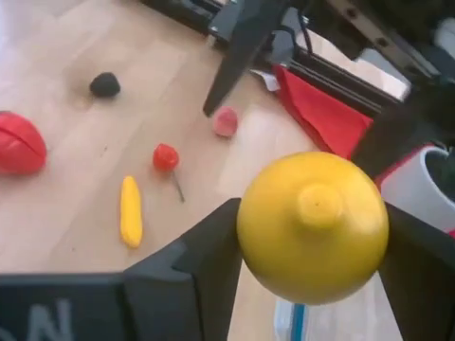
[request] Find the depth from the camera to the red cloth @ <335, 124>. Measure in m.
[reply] 0.444 m
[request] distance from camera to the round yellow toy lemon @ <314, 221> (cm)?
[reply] 7.6 cm
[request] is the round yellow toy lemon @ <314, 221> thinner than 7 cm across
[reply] yes
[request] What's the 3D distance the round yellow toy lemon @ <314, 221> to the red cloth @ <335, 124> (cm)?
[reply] 38.4 cm
